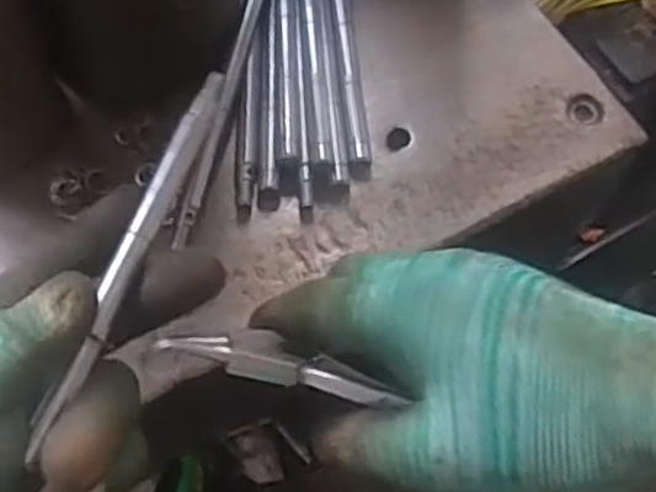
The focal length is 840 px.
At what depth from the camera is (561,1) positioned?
580 millimetres

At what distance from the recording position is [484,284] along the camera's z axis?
0.291 meters

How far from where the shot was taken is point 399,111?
1.483 ft

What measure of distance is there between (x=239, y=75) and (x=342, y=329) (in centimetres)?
18.7

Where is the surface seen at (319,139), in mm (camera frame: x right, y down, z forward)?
(-5, -54, 423)

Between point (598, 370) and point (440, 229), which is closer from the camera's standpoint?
point (598, 370)

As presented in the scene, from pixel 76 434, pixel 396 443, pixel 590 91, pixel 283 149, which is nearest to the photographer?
pixel 76 434

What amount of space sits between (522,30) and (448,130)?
0.277 ft

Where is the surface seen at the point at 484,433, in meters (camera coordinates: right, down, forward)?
(0.049, 0.059, 0.271)

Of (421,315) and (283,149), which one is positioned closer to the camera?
(421,315)

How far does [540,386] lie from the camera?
10.68 inches

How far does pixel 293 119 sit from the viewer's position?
430mm

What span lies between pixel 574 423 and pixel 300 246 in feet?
0.592

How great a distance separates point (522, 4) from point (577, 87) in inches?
2.46

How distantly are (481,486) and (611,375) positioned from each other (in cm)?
5.4

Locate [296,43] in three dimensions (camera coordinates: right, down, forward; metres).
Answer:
(-0.017, -0.110, 0.448)

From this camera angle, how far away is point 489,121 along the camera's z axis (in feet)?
1.502

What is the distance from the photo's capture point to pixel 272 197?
0.425 meters

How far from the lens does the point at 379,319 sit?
29.2 centimetres

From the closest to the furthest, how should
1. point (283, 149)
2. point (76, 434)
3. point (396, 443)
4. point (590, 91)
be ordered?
point (76, 434) → point (396, 443) → point (283, 149) → point (590, 91)

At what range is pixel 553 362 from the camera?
273 mm

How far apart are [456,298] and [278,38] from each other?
219mm
